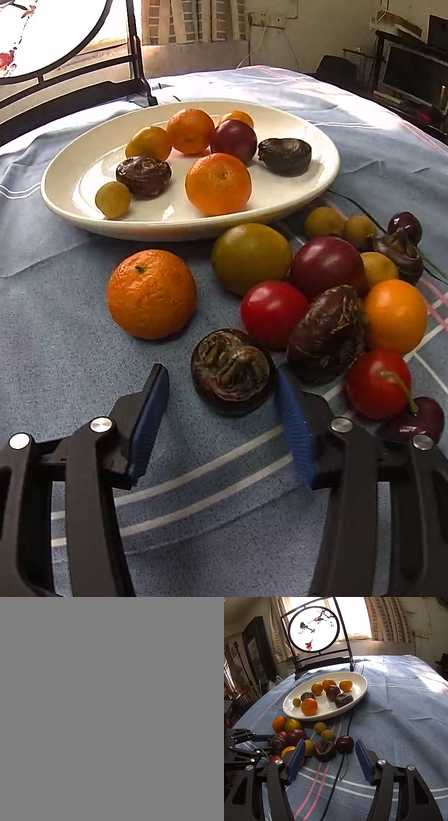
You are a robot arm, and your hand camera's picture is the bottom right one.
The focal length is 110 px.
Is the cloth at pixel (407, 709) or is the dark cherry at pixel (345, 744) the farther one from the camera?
the cloth
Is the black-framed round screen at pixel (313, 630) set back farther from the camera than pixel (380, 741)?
yes
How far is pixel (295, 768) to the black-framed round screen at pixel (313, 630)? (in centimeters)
about 63.2cm
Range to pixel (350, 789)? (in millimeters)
about 108mm
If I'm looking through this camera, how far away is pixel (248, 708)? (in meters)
about 2.267m
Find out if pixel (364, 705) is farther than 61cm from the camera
no
